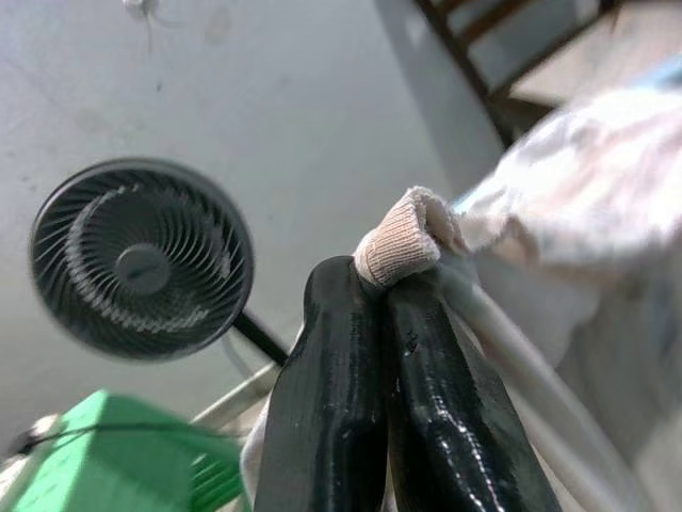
Hey, which is nearer the camera, pixel x=243, y=254 or pixel x=475, y=31?
pixel x=243, y=254
Checking: how far is pixel x=169, y=239 from my camera right now? Give it in centimetres. Number only.
54
Kindly provide the distance between pixel x=475, y=31 and pixel x=451, y=217. Give it in centimetres. Number only.
98
Please report the distance between the lens and pixel x=190, y=298. Give it in centimetres. Number only.
56
How far is pixel x=191, y=325 from pixel x=190, y=298? Give it in centimetres. Number only.
4
Find the depth of pixel x=451, y=217. Give it in centimetres. Number only.
9
Give me the depth of pixel x=65, y=463. Give it in centimetres. Number only.
65
I want to know how far pixel x=65, y=463 is from pixel x=243, y=254. Give it in centimetres. Number only.
44
